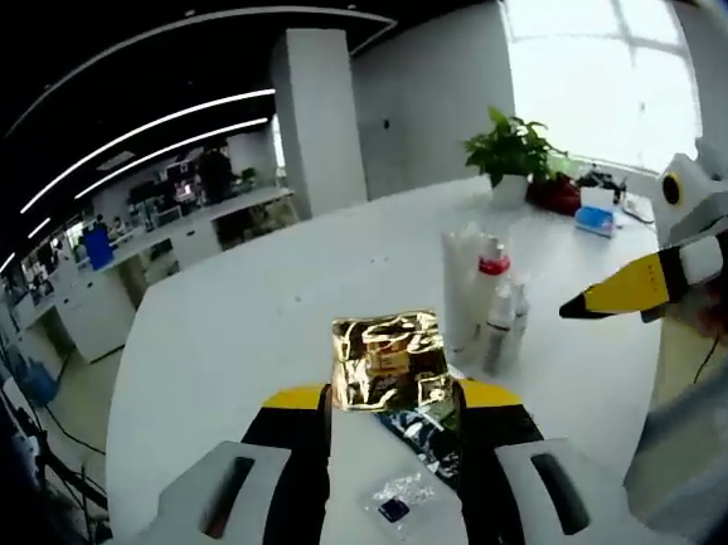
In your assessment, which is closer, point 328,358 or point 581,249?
point 328,358

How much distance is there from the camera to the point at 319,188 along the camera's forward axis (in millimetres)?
2690

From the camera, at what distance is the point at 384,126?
9.706 feet

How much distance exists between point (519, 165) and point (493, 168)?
10.8 centimetres

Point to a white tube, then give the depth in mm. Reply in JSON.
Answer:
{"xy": [461, 286], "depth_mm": 254}

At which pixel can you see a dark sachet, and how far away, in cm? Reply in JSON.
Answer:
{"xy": [427, 433], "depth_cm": 23.5}

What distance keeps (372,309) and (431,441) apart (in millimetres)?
265

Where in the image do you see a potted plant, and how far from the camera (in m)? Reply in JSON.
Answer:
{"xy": [515, 150], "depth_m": 0.766}

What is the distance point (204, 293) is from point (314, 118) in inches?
92.15

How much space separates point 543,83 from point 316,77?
2.134 meters

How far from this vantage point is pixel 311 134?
94.60 inches

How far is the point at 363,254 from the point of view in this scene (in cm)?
68.3

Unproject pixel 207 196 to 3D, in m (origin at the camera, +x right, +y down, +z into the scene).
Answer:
(-2.161, -1.016, 3.090)

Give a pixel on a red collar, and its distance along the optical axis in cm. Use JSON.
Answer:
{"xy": [494, 266], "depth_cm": 27.1}

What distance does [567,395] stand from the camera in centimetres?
21.9

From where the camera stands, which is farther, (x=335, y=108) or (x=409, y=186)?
(x=409, y=186)

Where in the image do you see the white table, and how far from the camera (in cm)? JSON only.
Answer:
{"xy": [270, 326], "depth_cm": 46.5}

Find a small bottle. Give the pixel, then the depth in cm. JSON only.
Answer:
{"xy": [518, 303], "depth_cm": 25.1}

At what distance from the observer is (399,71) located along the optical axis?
2425 millimetres

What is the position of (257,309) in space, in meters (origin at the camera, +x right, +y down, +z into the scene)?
(-0.224, 0.076, 0.526)

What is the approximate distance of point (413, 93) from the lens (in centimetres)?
243.8

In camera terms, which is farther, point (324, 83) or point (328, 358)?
point (324, 83)

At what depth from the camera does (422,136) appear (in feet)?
8.573
